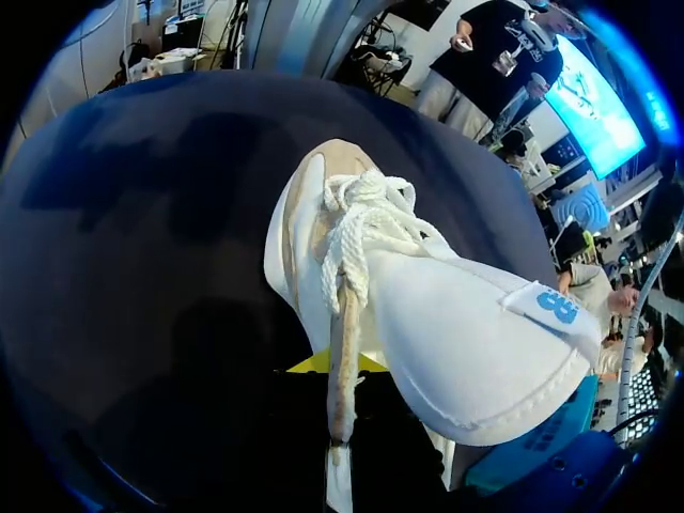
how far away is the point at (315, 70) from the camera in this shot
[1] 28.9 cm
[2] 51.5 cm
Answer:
2
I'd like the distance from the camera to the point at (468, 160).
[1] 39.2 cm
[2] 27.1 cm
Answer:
1
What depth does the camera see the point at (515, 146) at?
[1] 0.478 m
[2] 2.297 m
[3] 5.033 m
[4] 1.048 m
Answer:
2
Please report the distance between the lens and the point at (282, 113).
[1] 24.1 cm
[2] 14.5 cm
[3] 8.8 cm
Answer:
1
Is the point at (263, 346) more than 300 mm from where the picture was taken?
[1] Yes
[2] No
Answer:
2
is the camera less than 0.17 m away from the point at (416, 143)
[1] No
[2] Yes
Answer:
1
